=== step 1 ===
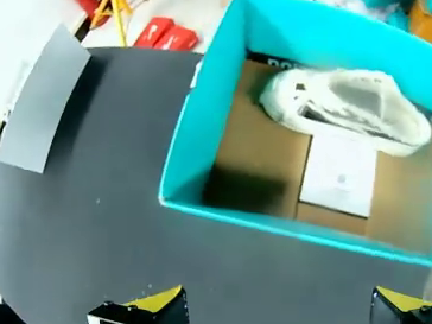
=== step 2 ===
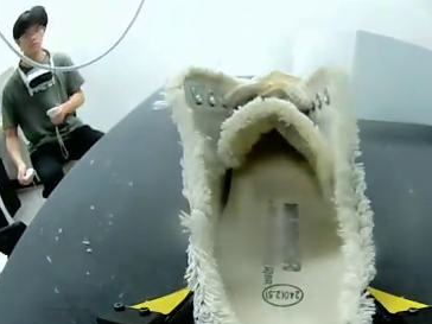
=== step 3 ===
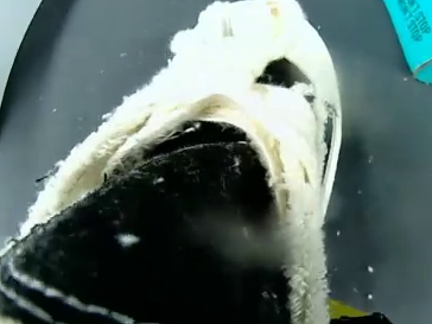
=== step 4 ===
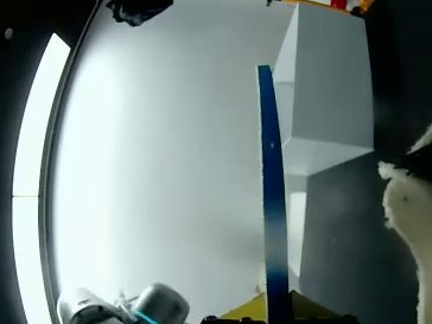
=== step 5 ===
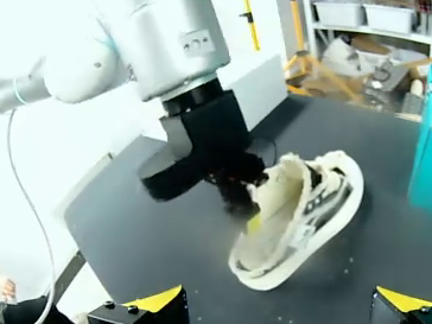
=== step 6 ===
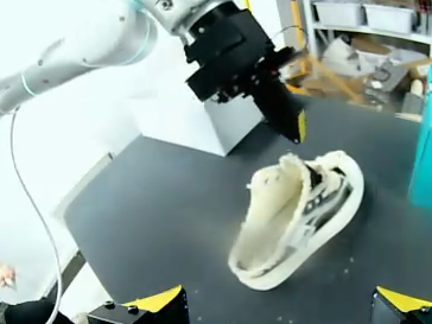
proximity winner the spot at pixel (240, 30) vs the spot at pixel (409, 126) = the spot at pixel (240, 30)
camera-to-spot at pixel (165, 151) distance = 681 millimeters
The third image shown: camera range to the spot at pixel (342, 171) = 137 millimeters
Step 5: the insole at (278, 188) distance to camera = 311 millimeters
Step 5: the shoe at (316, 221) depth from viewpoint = 301 millimeters
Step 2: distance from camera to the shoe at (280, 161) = 151 millimeters
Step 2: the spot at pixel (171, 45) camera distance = 1413 millimeters
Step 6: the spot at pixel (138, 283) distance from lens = 395 millimeters
